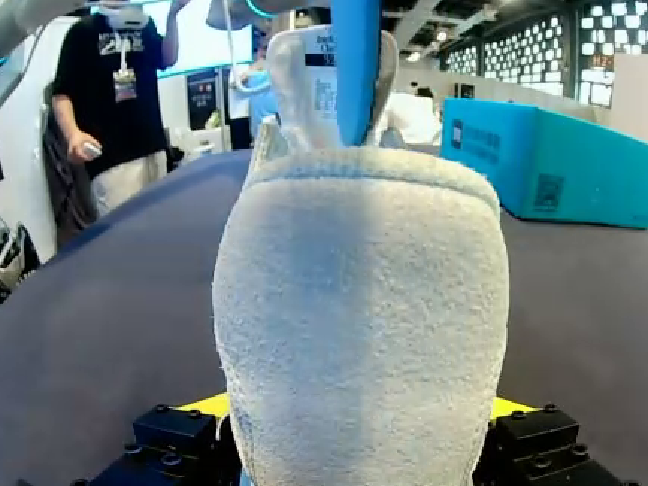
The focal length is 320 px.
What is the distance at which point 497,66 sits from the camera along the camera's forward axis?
579.6 centimetres

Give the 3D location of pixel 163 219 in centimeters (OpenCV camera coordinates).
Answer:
(-22.4, -3.7, 39.8)

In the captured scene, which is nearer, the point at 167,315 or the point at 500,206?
the point at 167,315

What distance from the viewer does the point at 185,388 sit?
14.7 cm

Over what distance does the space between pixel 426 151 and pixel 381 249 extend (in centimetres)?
75.8

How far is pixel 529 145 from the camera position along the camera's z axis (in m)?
0.296

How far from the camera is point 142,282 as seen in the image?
252 millimetres

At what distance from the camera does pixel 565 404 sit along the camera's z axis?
0.364 feet

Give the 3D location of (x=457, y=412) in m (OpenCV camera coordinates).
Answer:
(0.027, 0.035, 0.053)

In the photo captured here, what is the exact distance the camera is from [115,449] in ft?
0.350

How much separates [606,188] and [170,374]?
51.6 centimetres

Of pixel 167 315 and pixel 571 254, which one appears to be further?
pixel 571 254

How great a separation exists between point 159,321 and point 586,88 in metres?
7.118

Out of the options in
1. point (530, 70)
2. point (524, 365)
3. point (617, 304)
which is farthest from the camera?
point (530, 70)

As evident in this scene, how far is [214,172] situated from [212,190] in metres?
0.158

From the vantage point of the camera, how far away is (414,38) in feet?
20.631

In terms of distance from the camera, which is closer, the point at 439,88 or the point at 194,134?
the point at 194,134

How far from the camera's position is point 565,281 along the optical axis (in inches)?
8.31

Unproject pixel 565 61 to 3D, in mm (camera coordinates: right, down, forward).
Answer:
(4699, -3963, 4207)

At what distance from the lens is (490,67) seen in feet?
19.468

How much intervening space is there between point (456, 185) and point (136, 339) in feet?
0.707

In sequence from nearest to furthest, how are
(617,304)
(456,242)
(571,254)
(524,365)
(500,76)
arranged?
(456,242)
(524,365)
(617,304)
(571,254)
(500,76)

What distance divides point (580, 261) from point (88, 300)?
479 millimetres
